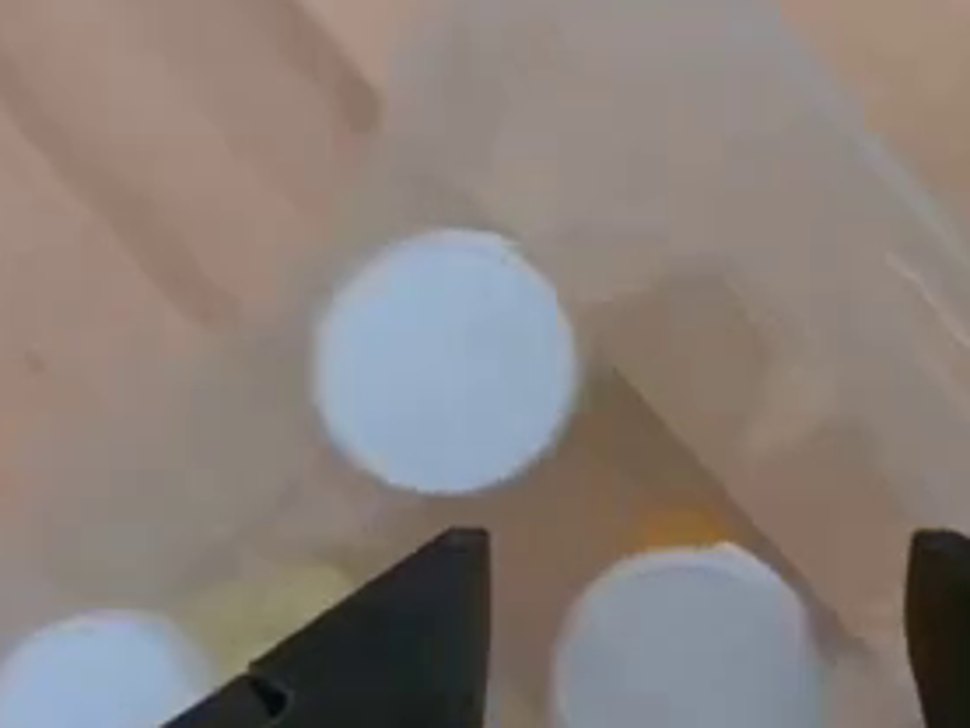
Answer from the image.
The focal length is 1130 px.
how far away is the white cap located at (446, 369) from the camera in this shot -> 11.1 centimeters
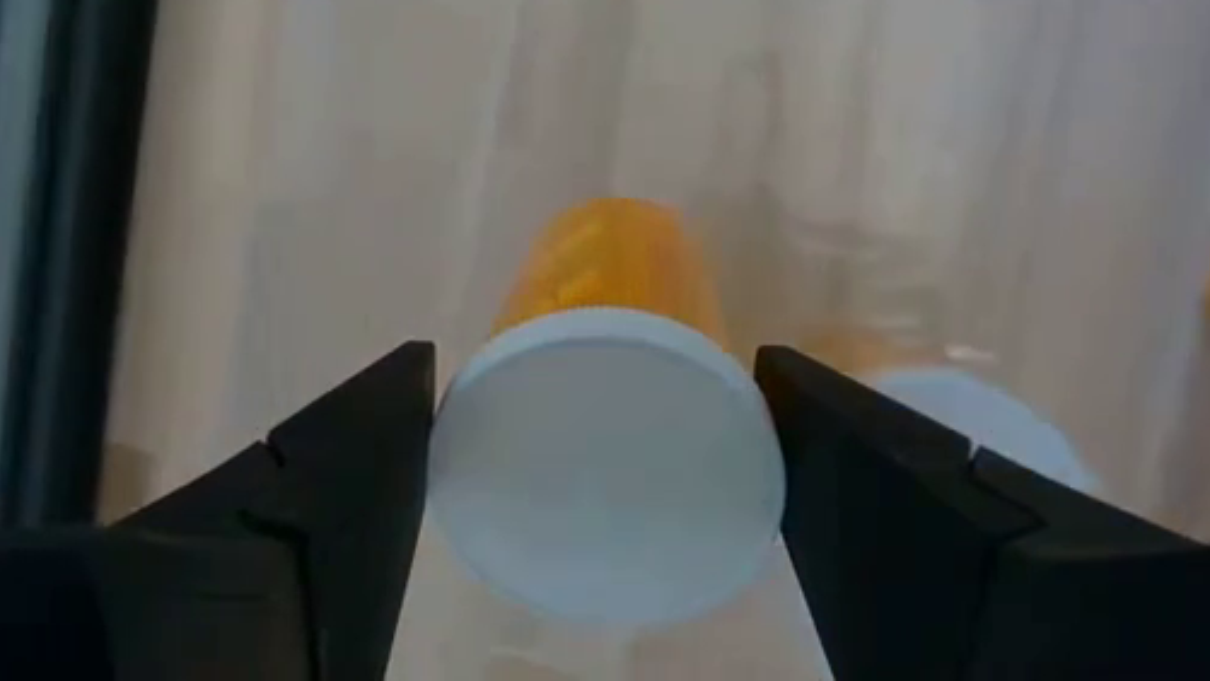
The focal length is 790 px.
how far away is the white cap located at (607, 476) from the camera in this shot -> 7.9 centimeters
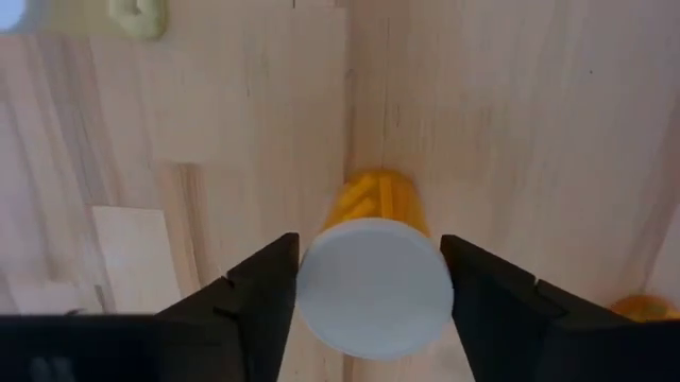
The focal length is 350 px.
how far away is the white cap located at (374, 277) from the camera in this shot -> 8.3 centimeters
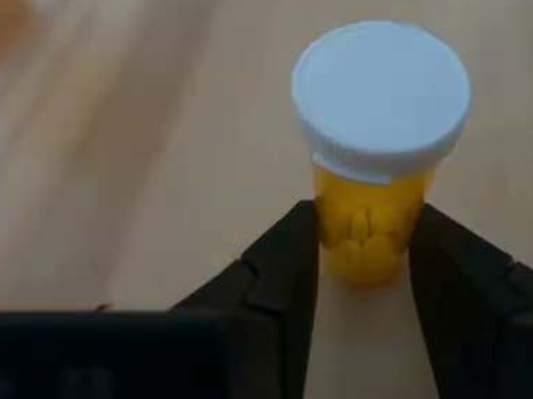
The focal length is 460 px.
how far away is the small orange medicine bottle located at (381, 82) from the camera in this shot -> 6.7 centimeters
